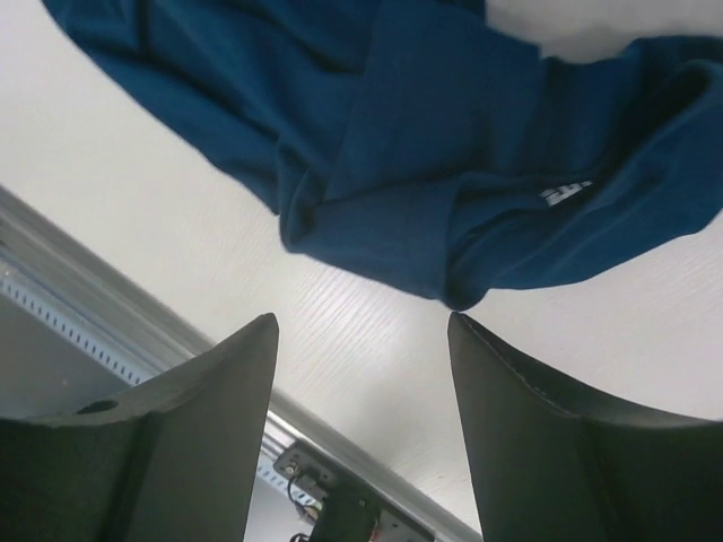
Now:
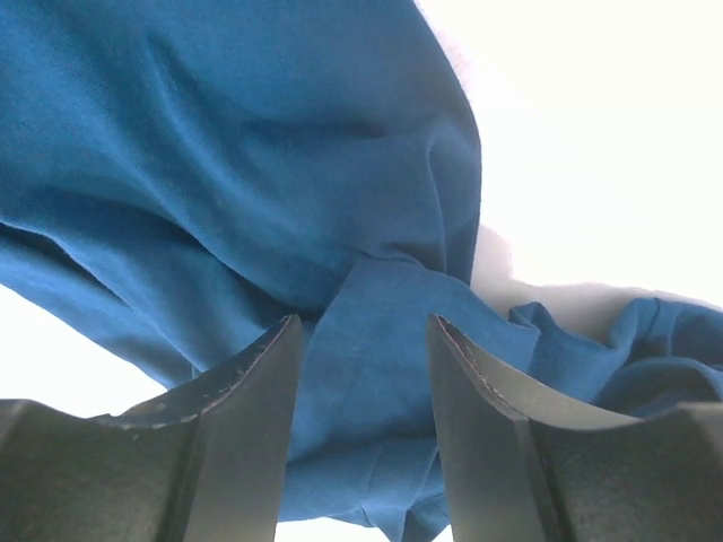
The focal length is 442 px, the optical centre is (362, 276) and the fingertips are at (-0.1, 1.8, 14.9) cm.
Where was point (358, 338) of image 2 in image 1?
[397, 83]
